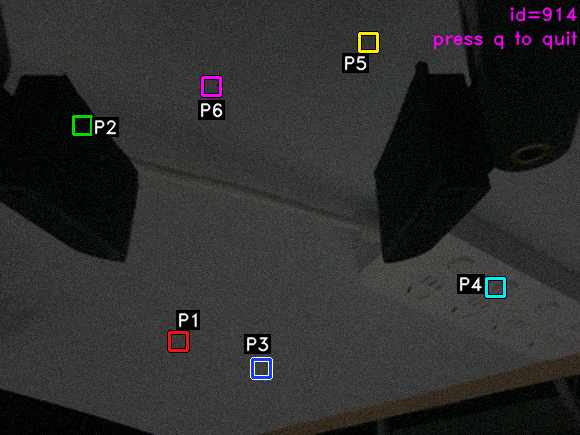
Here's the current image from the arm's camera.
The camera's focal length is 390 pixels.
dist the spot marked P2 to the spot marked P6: 121mm.
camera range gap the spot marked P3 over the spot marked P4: 176mm.
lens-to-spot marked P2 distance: 86mm.
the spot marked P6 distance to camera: 198mm.
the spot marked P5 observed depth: 181mm.
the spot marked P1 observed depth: 394mm.
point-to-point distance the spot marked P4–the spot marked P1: 293mm.
